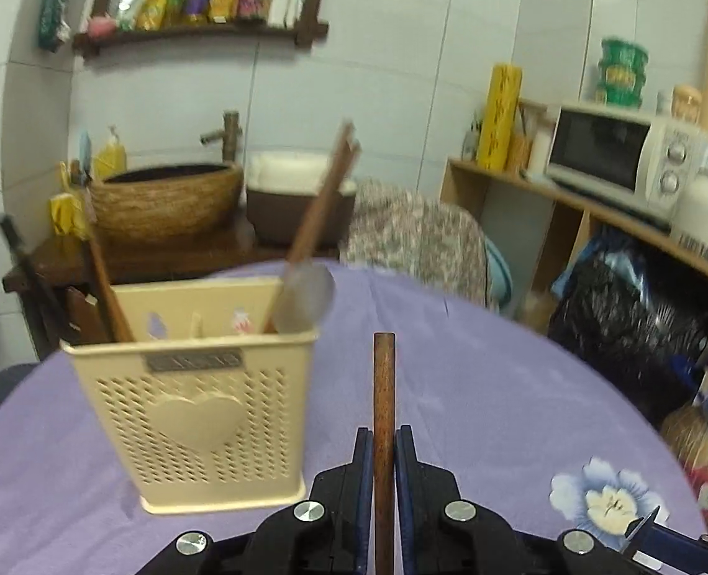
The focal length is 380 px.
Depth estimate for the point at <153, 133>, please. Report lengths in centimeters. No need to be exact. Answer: ~97cm
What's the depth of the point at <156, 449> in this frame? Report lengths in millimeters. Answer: ~198mm
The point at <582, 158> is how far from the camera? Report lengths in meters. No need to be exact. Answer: ~0.83m
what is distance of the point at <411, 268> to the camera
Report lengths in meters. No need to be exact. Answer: ~0.82m
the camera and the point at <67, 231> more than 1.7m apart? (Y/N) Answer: N
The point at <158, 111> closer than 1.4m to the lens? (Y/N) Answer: Y
